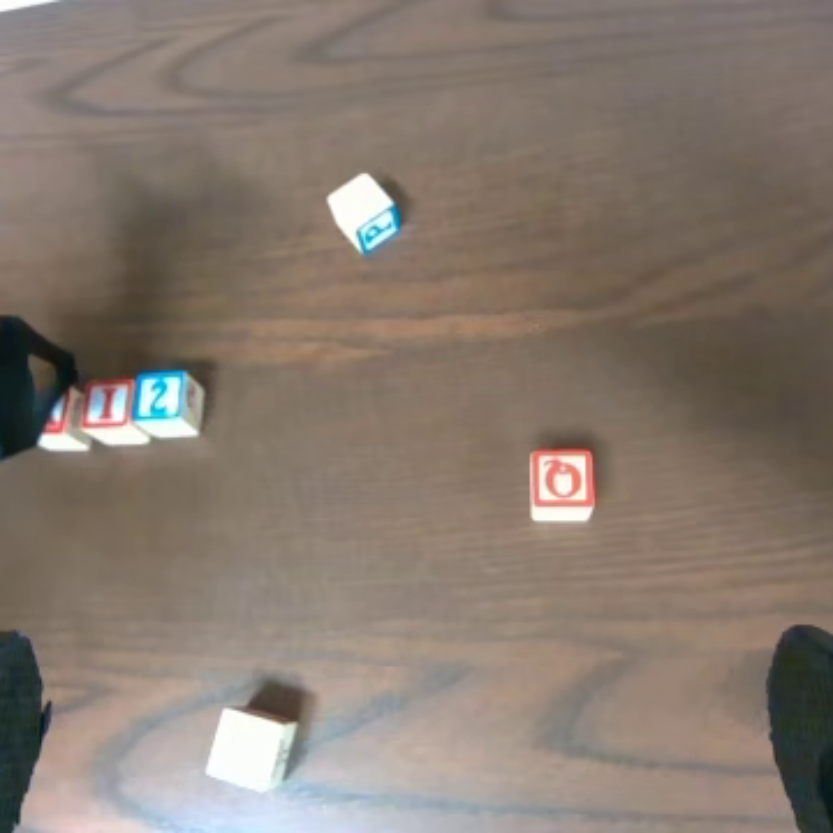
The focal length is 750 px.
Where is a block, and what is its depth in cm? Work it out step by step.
Pixel: (563, 470)
Endpoints: (562, 450), (562, 521)
Size in the image = 521 - 450 = 71 px
Real size ≈ 3.7 cm
Depth = focal length * real size / size in the image = 750 * 3.7 / 71 = 39.1 cm
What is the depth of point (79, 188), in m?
0.53
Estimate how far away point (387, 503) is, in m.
0.42
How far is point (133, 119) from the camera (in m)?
0.55
